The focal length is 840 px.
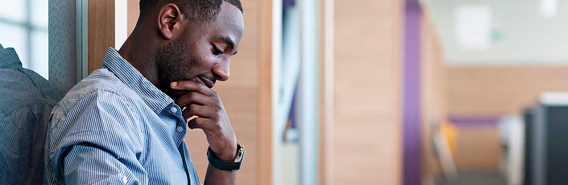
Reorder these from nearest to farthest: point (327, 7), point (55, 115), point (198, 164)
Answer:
1. point (55, 115)
2. point (198, 164)
3. point (327, 7)

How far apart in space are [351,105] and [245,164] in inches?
123

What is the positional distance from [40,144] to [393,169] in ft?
13.7

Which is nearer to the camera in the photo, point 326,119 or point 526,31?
point 326,119

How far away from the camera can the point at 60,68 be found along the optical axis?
5.24 ft

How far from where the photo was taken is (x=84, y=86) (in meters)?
1.30

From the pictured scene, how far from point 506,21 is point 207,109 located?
13872 mm

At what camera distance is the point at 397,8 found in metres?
5.50

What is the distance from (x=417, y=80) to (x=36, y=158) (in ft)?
27.9

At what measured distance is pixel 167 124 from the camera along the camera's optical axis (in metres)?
1.40

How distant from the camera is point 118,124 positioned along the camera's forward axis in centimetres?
119

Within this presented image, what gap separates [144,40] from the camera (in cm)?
142

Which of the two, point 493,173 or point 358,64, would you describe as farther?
point 493,173

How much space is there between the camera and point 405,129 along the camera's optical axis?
9459 millimetres

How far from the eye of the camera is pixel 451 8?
15.0 m

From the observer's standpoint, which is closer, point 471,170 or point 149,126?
point 149,126

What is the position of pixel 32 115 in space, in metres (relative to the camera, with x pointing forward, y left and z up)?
(1.41, 0.43, -0.04)

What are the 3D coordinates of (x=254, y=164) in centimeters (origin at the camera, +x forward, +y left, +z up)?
(231, 8, -20)

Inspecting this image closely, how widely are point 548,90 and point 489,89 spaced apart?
99 cm

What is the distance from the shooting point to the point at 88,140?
115cm

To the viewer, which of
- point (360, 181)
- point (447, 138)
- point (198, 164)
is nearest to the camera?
point (198, 164)

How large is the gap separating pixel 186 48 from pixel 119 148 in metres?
0.30

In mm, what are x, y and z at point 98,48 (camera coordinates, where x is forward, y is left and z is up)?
(1679, 372, 88)
